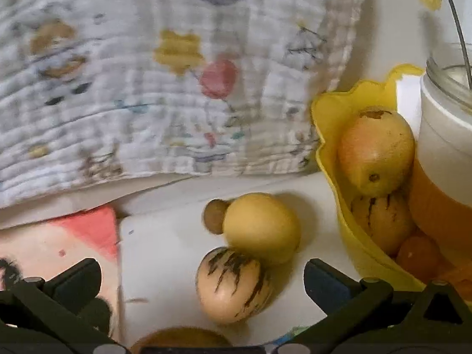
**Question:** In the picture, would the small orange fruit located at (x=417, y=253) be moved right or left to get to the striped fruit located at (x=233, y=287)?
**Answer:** Left

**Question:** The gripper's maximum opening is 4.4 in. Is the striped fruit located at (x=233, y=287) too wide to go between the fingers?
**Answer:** No

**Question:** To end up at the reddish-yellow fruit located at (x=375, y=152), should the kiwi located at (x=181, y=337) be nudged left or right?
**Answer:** Right

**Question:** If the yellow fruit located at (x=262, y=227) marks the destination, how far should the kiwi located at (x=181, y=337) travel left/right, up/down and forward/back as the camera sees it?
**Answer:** 2.1 in to the right / 2.5 in up / 1.4 in forward

